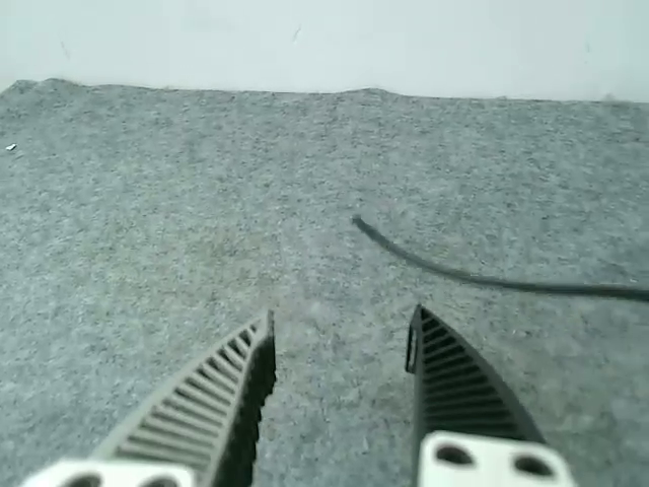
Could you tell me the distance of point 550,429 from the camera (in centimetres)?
19.7

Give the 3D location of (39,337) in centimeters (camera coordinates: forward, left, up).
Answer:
(25.1, 15.5, -5.1)

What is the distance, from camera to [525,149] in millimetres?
322

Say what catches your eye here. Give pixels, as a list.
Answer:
- thin cord (484, 281)

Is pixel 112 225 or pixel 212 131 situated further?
pixel 212 131

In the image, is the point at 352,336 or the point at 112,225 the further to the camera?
the point at 112,225

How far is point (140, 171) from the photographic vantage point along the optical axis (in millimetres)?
345

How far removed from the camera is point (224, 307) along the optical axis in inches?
10.01

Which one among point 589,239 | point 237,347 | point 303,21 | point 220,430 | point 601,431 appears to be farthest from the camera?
point 303,21

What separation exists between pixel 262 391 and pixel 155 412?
27 mm

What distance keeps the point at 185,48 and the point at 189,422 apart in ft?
1.277

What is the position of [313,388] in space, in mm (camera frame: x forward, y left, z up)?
(218, 4, -68)

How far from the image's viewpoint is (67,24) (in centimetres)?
41.1

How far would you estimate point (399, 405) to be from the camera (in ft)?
0.685

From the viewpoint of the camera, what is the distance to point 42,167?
35.9 centimetres

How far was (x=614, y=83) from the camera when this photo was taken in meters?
0.345

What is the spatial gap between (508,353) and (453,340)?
128 mm

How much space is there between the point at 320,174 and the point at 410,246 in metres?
0.090
